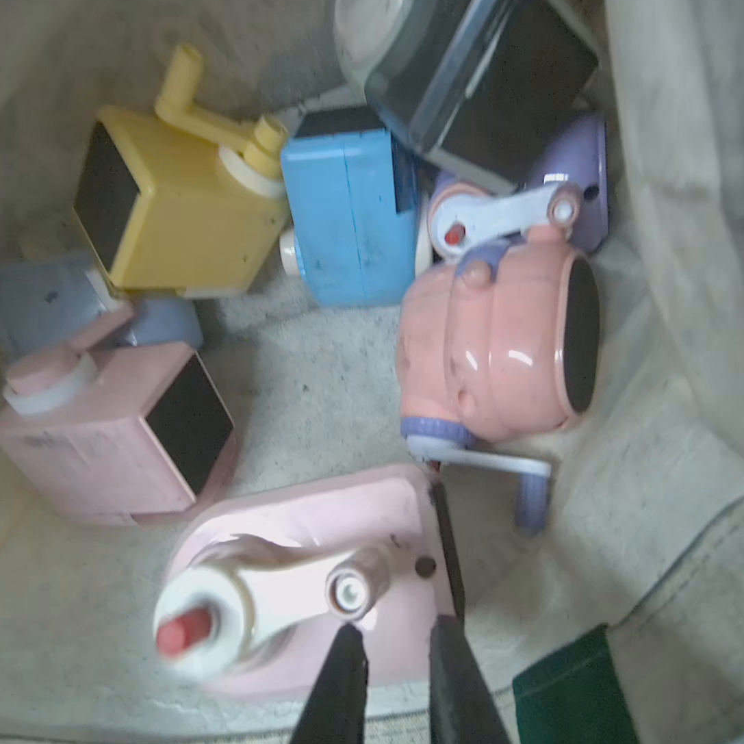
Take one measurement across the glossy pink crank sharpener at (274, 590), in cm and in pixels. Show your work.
Physical span: about 7.6 cm
Opposite edges: (156, 606), (456, 566)
Span in pixels = sqrt((456 - 156)^2 + (606 - 566)^2) = 303 px
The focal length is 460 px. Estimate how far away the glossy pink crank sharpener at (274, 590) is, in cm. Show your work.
Depth = focal length * physical span / span in pixels = 460 * 7.6 / 303 = 11.5 cm
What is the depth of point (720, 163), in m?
0.072
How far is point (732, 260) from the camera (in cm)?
7.7
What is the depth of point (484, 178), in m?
0.167
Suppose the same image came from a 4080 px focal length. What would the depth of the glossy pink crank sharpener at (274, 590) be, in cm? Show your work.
Depth = focal length * physical span / span in pixels = 4080 * 7.6 / 303 = 102.3 cm
